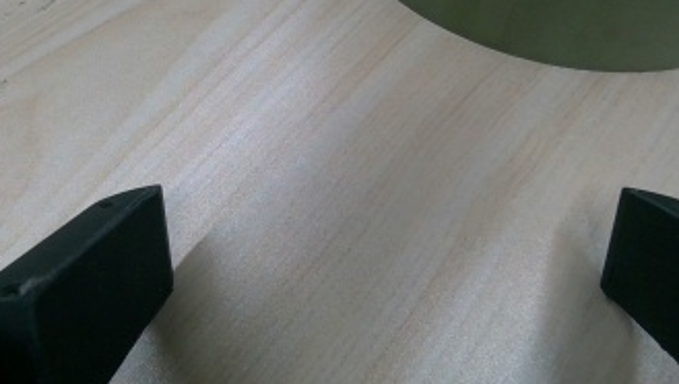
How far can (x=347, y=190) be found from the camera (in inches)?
4.25

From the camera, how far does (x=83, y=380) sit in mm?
62

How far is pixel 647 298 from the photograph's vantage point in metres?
0.078

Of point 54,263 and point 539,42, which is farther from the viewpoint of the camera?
point 539,42

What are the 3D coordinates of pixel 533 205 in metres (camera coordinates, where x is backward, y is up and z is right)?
(-0.106, -0.003, 0.046)

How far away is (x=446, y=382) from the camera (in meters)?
0.091

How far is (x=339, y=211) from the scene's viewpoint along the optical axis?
106 millimetres

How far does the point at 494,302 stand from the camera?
9.7 cm

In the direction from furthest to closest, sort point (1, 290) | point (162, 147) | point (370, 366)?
point (162, 147)
point (370, 366)
point (1, 290)

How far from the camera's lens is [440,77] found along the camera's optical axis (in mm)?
122

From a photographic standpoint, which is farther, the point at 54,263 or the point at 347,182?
the point at 347,182

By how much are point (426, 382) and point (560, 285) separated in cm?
3.7

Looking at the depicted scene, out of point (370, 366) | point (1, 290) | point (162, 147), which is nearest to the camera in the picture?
point (1, 290)

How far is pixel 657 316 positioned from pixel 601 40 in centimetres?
7.1

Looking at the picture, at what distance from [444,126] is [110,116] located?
87 millimetres

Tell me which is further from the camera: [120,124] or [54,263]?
[120,124]

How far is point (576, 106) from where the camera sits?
0.386 ft

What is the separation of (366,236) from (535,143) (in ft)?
0.166

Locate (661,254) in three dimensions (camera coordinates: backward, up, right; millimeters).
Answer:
(-74, -11, 54)

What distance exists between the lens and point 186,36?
0.421 feet

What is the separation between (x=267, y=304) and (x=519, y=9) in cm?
9.4

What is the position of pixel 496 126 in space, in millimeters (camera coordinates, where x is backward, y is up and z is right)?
(-115, 17, 41)

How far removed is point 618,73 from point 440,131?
0.056 m
